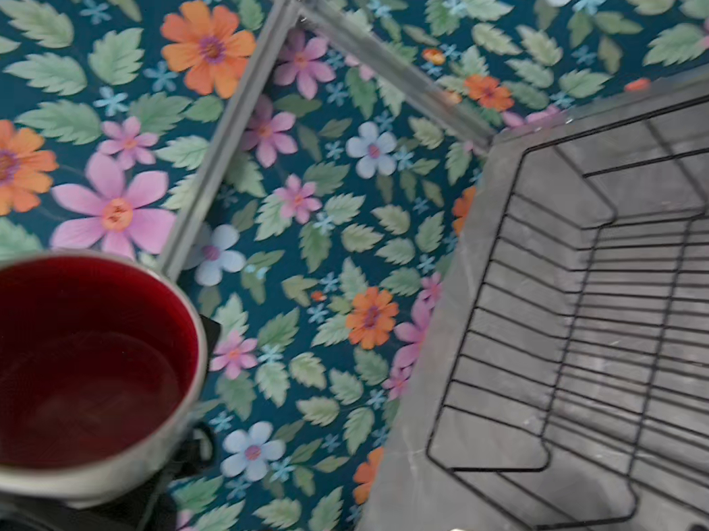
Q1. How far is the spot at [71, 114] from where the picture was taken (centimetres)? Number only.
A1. 70

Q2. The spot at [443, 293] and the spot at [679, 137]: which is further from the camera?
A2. spot at [443, 293]

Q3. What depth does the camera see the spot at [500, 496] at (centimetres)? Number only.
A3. 48

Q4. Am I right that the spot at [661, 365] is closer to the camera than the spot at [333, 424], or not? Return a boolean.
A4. True

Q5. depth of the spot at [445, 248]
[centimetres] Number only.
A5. 86

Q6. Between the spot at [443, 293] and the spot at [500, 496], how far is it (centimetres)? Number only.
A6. 35

